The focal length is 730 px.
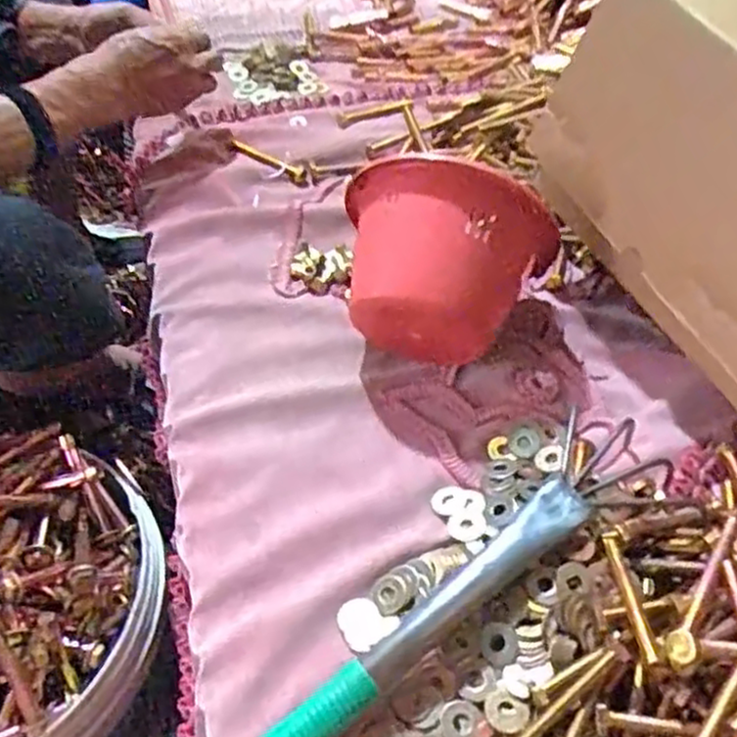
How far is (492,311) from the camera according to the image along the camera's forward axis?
58.6cm

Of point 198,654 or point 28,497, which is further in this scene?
point 28,497

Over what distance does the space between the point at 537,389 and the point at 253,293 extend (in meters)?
0.272

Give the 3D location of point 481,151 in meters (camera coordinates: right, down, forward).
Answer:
(0.127, -0.245, 0.820)

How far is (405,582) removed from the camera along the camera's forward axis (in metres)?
0.495

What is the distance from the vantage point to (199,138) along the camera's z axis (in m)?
0.830

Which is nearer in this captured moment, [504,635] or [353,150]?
[504,635]

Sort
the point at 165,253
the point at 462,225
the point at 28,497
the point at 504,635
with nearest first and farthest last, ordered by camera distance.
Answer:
the point at 504,635 → the point at 462,225 → the point at 28,497 → the point at 165,253

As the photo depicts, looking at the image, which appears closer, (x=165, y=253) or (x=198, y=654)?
(x=198, y=654)

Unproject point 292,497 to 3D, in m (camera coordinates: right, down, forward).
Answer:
(-0.056, 0.095, 0.538)

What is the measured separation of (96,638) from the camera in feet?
1.923

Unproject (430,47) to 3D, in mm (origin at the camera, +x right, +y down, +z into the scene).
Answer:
(86, -447, 1011)

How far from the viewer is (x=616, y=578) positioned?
0.465 metres

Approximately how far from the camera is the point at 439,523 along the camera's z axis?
52.7 cm

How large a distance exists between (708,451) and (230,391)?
0.381 meters

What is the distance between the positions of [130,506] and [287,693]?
0.274 metres

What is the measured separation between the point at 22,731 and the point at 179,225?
468 mm

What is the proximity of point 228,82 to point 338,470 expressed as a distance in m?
0.603

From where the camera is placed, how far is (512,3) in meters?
1.136

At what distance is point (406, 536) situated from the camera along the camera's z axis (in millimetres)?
517

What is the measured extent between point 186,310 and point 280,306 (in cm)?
8.6

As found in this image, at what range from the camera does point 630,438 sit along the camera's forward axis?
574mm

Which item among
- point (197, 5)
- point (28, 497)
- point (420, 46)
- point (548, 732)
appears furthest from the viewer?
point (197, 5)
